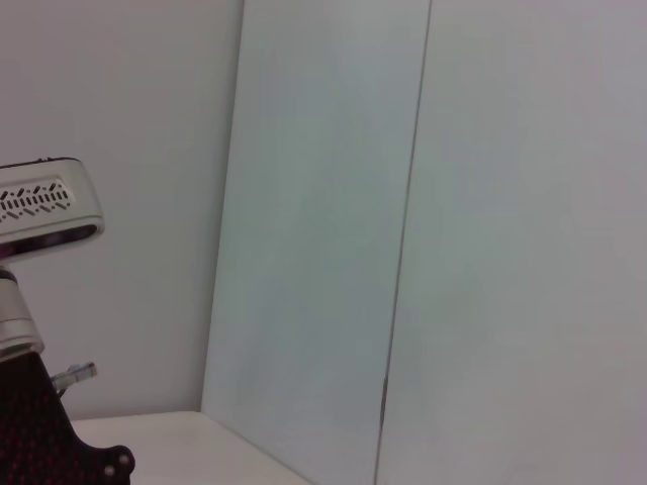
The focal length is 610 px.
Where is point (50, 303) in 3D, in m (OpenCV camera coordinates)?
(-0.387, 0.083, 0.852)

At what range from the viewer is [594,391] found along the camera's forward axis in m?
0.498

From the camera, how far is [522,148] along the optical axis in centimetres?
56.5

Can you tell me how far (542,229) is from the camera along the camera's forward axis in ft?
1.786

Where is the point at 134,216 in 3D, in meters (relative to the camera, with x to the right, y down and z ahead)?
(-0.290, -0.040, 0.913)

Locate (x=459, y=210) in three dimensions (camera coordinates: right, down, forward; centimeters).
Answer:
(13.0, -3.4, 61.8)

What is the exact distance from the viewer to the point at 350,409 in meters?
0.728

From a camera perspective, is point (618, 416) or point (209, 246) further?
point (209, 246)

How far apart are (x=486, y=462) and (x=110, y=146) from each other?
0.646m

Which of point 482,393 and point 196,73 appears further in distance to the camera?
point 196,73

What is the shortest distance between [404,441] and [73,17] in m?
0.679

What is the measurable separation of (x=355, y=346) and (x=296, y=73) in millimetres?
392

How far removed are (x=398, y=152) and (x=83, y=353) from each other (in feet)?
1.786

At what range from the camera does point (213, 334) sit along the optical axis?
3.245ft

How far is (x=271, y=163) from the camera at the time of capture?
0.897 meters

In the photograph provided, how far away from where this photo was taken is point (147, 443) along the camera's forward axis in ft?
2.784

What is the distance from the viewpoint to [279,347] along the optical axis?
84.9 cm

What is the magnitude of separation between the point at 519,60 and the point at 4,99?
622 mm

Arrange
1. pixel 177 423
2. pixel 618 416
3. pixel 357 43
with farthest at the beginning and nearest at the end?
pixel 177 423 > pixel 357 43 > pixel 618 416

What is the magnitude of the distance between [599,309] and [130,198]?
2.177 feet

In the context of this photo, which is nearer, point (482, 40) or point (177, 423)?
point (482, 40)

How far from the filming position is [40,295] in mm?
844

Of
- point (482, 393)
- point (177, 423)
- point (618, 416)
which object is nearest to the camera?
point (618, 416)
